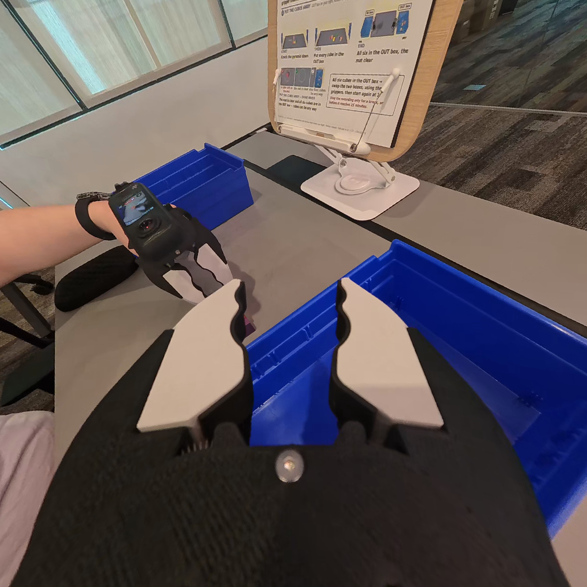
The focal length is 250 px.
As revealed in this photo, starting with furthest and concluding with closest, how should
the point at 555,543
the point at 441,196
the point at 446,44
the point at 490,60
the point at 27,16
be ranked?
the point at 490,60
the point at 27,16
the point at 441,196
the point at 446,44
the point at 555,543

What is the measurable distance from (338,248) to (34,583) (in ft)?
1.445

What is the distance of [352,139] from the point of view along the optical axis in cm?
37.3

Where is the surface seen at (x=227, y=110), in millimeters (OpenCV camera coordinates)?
(-728, -2007, 2697)

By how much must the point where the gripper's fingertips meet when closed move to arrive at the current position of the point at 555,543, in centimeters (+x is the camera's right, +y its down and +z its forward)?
(20.5, 20.1, 4.7)

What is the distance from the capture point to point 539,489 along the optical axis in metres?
0.157

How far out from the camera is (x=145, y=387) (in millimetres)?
71

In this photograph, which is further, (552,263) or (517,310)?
(552,263)

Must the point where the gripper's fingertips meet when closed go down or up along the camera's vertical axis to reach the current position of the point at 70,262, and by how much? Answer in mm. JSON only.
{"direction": "up", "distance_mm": 73}

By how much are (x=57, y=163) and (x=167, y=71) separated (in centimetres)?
129.8

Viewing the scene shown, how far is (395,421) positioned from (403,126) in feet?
1.221

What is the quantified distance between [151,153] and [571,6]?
18.495 feet

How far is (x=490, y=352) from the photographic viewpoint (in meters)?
0.251

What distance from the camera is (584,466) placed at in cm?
14.5

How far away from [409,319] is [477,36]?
17.178ft

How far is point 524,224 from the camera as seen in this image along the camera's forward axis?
1.247ft

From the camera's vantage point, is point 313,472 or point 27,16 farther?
point 27,16

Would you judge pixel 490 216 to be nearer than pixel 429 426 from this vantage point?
No

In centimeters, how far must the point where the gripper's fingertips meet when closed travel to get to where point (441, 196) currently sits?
45.8

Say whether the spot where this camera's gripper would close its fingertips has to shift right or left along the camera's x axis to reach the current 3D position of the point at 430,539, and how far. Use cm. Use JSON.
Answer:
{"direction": "right", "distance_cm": 2.4}

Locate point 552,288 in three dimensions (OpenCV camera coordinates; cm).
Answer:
(32.6, -0.6, 31.0)

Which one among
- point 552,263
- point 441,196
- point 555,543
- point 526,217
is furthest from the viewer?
point 441,196

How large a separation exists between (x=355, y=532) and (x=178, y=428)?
4.4 cm

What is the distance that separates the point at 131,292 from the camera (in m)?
0.503

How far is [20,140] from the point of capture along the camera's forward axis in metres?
1.998

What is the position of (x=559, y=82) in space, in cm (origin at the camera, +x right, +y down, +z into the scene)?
(224.9, -178.8, 208.6)

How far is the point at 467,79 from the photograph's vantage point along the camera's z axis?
8.451 ft
